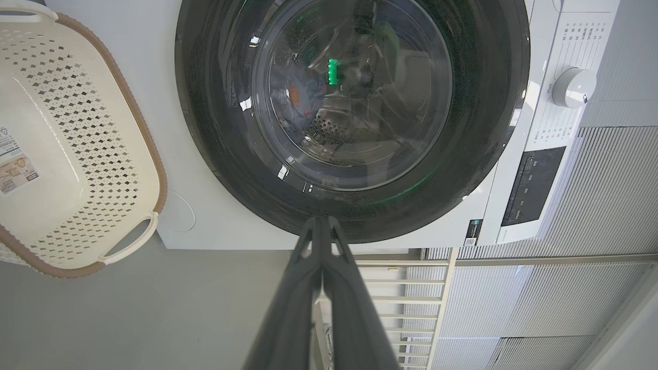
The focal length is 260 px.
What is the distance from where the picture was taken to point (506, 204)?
0.41 metres

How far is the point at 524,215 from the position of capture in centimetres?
42.4

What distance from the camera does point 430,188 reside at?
15.25 inches

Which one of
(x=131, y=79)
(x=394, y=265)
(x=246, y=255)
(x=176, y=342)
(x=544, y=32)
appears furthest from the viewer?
(x=394, y=265)

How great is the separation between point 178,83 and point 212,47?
0.07m

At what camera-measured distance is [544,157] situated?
14.49 inches

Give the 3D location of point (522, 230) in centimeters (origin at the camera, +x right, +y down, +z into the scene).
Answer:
(33.9, 8.0, 44.0)

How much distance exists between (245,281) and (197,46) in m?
0.90

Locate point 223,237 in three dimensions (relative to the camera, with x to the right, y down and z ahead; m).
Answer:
(-0.216, 0.107, 0.520)

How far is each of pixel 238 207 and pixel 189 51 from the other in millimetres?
267

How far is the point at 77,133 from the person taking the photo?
1.225 feet

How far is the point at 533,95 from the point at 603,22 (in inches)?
4.21

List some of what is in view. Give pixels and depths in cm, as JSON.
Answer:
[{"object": "round knob", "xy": [575, 87], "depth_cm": 30.7}, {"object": "cream basket", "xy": [75, 154], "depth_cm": 38.5}]

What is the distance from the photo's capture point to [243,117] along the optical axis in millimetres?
369

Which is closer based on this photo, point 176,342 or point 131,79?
point 131,79

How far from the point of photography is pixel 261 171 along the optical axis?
0.40 meters

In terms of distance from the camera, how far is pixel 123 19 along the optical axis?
0.33 meters

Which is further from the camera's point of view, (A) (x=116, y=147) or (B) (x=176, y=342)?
(B) (x=176, y=342)
